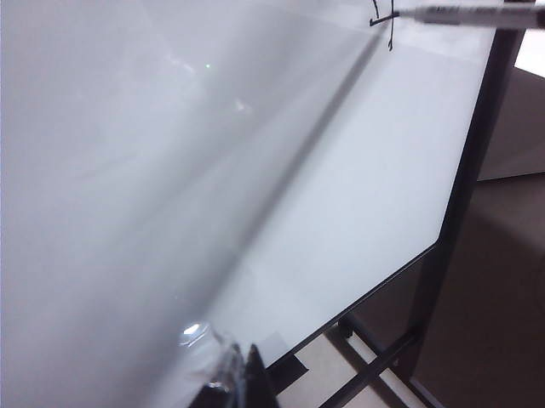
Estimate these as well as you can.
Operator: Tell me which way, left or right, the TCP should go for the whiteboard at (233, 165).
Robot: left
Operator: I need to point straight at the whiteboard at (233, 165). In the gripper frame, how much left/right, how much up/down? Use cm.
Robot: left by 2.8 centimeters and down by 3.8 centimeters
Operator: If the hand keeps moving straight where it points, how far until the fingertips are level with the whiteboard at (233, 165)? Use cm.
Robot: 21.1 centimeters
